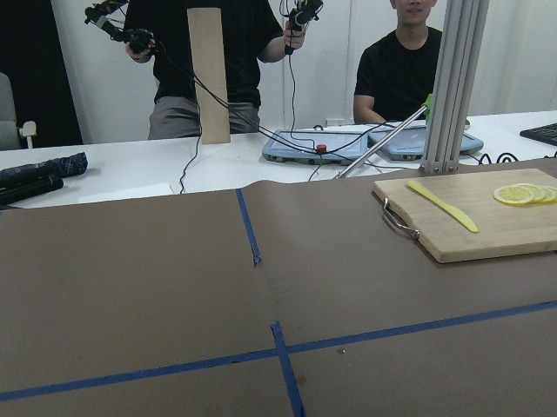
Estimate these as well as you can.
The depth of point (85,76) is 2.3 m.
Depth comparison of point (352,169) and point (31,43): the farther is point (31,43).
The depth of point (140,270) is 0.5 m.
